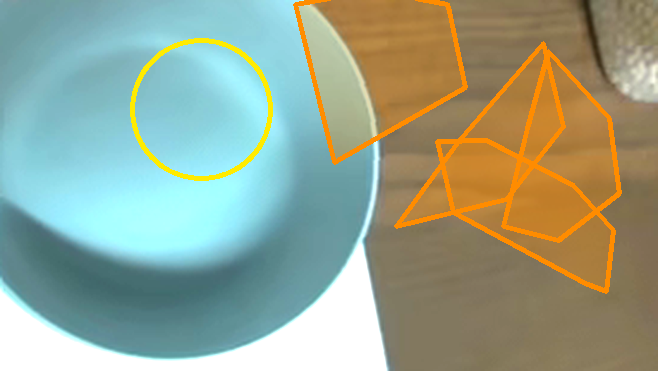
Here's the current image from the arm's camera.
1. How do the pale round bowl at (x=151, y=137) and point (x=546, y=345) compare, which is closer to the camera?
pale round bowl at (x=151, y=137)
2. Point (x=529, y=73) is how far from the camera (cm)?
36.9
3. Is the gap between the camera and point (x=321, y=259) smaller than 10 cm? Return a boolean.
False
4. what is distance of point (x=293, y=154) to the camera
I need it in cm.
26.4
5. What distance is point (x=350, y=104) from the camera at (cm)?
23.9
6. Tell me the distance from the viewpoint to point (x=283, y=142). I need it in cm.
26.6
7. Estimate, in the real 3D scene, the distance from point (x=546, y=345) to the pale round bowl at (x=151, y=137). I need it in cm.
20.0
